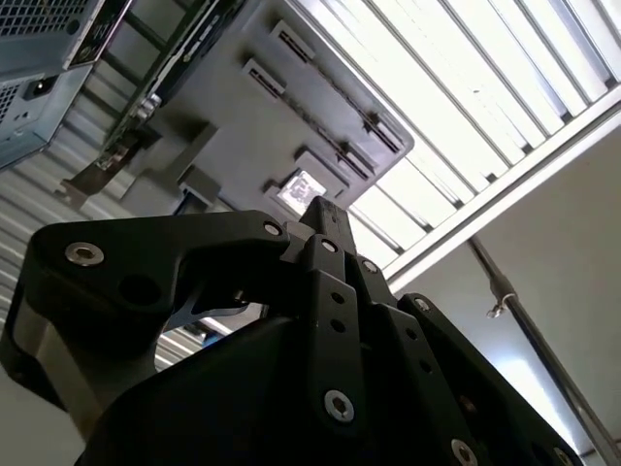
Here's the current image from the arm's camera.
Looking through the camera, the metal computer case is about 24.1 centimetres away.
